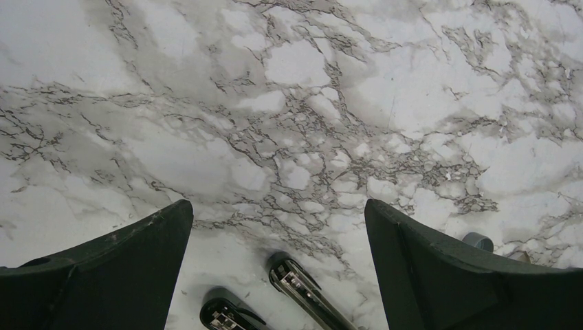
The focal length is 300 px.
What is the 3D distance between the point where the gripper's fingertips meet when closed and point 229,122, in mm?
121

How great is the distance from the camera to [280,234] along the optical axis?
0.273 metres

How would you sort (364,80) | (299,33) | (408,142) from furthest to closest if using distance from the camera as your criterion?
(408,142) → (364,80) → (299,33)

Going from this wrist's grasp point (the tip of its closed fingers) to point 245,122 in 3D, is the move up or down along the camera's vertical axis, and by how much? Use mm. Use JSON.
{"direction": "up", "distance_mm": 58}

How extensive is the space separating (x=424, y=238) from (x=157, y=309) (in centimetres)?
9.8

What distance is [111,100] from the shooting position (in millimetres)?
218

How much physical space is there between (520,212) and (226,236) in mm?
354

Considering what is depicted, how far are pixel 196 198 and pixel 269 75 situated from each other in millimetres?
120

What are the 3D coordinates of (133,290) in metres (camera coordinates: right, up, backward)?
(-0.050, -0.038, -0.092)

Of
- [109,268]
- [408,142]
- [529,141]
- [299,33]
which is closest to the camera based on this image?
[109,268]

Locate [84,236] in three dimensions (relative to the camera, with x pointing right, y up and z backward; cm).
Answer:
(-16.1, -5.2, -22.6)

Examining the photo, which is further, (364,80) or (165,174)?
(364,80)

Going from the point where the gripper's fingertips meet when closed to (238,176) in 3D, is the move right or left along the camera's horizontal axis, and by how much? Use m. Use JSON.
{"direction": "left", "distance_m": 0.041}

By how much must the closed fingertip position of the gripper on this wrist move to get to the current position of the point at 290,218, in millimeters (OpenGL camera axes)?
(4, -28, -125)

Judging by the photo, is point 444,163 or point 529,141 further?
point 529,141

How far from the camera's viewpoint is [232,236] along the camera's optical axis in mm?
261

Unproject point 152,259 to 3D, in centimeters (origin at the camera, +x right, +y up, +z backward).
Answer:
(-5.0, -3.2, -10.5)

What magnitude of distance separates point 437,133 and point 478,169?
7.4 centimetres

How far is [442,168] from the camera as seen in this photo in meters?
0.318

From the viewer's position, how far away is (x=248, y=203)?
0.261 meters

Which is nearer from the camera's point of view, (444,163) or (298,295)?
(298,295)

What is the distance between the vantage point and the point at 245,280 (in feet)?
0.885

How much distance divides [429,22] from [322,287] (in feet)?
0.923

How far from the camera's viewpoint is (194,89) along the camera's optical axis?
0.768 ft

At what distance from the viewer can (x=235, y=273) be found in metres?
0.266

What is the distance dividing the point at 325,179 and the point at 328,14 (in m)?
0.146

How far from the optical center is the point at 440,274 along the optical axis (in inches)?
3.04
